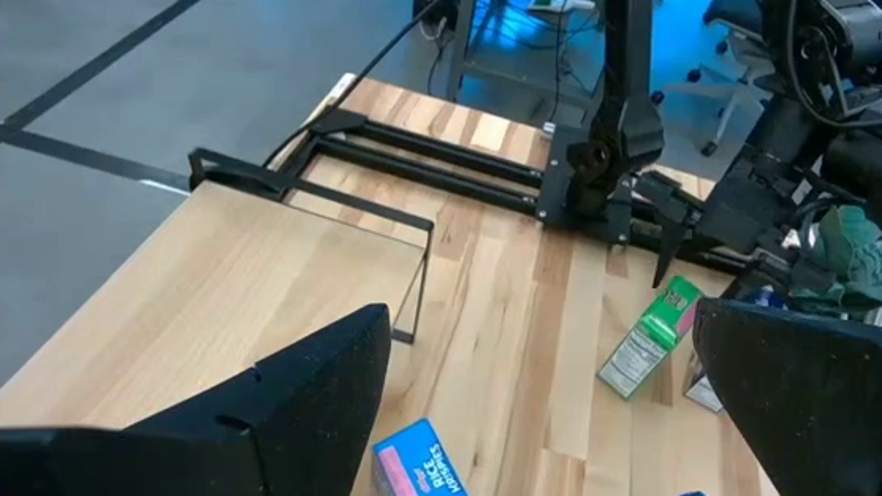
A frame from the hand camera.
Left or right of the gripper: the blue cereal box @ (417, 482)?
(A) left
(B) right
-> (A)
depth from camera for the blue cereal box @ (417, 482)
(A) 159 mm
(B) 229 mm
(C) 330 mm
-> (C)
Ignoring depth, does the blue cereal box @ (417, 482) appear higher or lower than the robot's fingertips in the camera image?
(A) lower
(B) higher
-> (A)
